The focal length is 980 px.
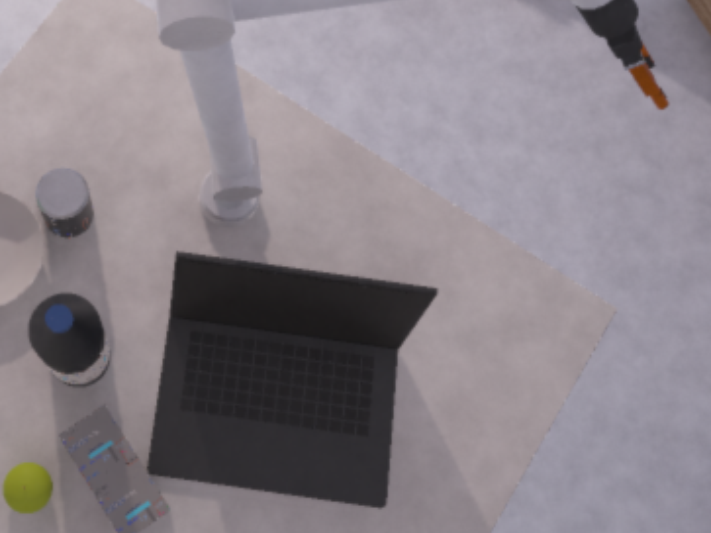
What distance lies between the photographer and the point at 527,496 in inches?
88.10

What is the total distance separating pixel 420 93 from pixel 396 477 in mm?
1225

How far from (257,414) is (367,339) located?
0.610 feet

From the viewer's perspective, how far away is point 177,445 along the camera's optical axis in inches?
53.32

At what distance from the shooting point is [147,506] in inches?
49.23

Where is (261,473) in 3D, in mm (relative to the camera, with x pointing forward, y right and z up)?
(1369, -131, -283)

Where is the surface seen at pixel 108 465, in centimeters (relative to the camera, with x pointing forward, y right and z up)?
(125.2, -31.6, -25.7)

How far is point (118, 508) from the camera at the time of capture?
1.24 m

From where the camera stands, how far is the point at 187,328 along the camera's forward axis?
1.39 metres

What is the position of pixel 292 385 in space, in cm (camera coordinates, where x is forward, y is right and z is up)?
(140.4, -9.0, -16.6)

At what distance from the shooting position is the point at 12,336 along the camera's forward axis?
4.441 feet

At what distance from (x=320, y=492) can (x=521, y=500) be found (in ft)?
3.15

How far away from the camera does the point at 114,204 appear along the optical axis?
56.09 inches

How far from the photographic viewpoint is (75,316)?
3.613 feet

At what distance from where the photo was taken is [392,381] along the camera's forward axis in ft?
4.70
